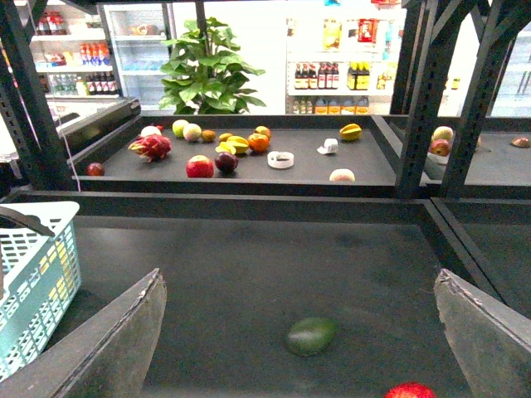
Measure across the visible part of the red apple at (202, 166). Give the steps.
True size: about 8.9 cm
Edge pixels: (186, 166), (212, 166)
Size in pixels = 212 - 186 = 26 px
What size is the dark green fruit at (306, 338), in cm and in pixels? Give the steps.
True size: about 8.2 cm
Edge pixels: (293, 352), (327, 318)
Size in pixels = sqrt((327 - 293)^2 + (352 - 318)^2) = 48 px
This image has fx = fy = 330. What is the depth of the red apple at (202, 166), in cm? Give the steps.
Depth = focal length * true size / size in pixels = 330 * 8.9 / 26 = 113.0 cm
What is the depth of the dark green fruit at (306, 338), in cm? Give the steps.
Depth = focal length * true size / size in pixels = 330 * 8.2 / 48 = 56.4 cm
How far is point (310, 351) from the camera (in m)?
0.544
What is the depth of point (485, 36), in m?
0.731
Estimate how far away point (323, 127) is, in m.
1.595
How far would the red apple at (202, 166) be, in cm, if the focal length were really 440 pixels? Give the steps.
Depth = focal length * true size / size in pixels = 440 * 8.9 / 26 = 150.6 cm
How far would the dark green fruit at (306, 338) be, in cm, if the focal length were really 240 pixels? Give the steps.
Depth = focal length * true size / size in pixels = 240 * 8.2 / 48 = 41.0 cm
